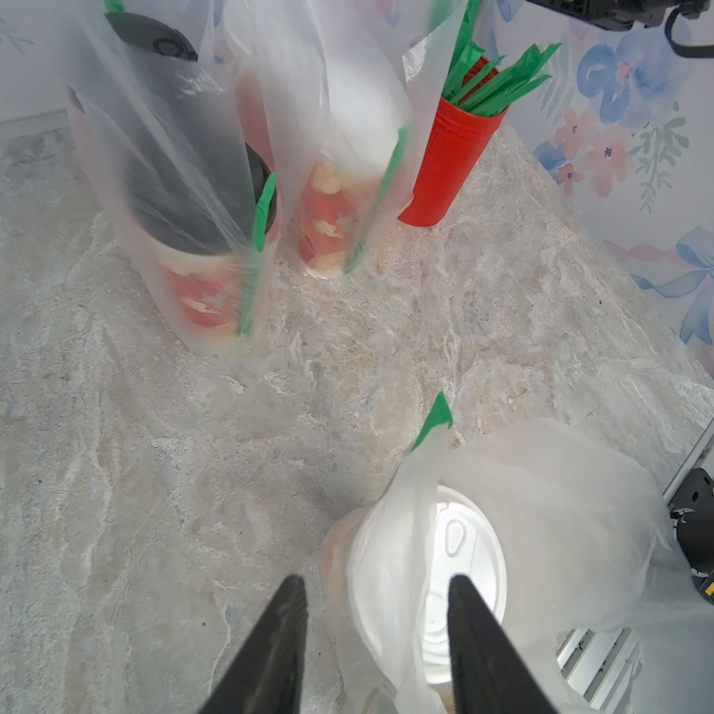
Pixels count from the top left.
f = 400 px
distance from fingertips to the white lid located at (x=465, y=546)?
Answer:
~132 millimetres
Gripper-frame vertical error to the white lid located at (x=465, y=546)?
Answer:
90 millimetres down
